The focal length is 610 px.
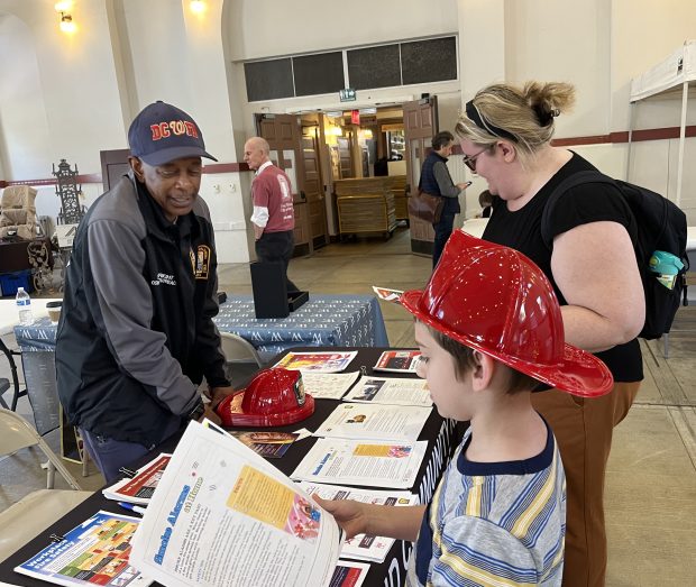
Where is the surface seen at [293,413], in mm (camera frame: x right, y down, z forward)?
(-154, 340, 1717)

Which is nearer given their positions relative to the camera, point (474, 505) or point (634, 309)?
point (474, 505)

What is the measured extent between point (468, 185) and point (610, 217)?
21.6 feet

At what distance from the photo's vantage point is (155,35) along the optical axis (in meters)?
9.63

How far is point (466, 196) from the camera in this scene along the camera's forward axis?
8.59 m

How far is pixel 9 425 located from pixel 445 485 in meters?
1.72

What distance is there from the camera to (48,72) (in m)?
10.1

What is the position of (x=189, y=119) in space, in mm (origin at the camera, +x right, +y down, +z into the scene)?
(-448, -491, 1711)

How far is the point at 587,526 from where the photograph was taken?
1.53m

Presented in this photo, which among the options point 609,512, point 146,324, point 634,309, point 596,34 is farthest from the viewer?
point 596,34

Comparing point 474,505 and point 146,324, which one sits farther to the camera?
point 146,324

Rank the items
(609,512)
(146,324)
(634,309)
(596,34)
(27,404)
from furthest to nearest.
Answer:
(596,34) > (27,404) > (609,512) > (146,324) > (634,309)

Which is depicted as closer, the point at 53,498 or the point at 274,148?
the point at 53,498

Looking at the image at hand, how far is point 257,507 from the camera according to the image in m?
0.86

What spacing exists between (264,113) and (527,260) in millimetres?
8554

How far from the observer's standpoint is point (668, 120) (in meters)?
7.64

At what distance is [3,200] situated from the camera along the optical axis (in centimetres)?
973

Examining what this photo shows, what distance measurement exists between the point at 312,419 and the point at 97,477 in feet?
6.36

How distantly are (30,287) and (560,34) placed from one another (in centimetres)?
804

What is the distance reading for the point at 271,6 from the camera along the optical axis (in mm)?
9094

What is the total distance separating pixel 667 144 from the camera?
7699 millimetres

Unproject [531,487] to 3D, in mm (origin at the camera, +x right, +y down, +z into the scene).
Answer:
(261, 276, 862)

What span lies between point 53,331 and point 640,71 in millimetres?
7379
